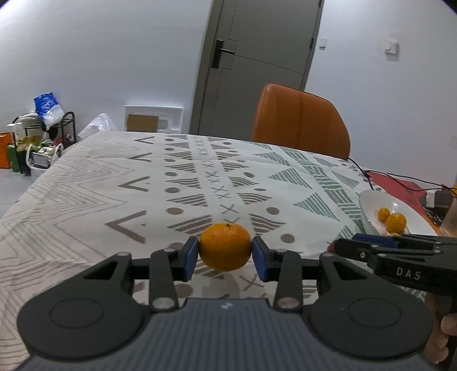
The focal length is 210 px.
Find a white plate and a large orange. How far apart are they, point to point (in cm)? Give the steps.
White plate: at (372, 200), depth ≈ 30.5 cm
Large orange: at (224, 245), depth ≈ 13.5 cm
Difference across the image ≈ 25.3 cm
Depth difference = 30.5 − 13.5 = 17.0 cm
Straight-line distance = √(difference across the image² + depth difference²) = √(25.3² + 17.0²) = 30.5 cm
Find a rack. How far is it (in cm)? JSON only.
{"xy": [68, 118], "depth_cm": 128.2}
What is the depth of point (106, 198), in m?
0.225
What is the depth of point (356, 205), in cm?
33.0
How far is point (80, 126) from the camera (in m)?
1.380
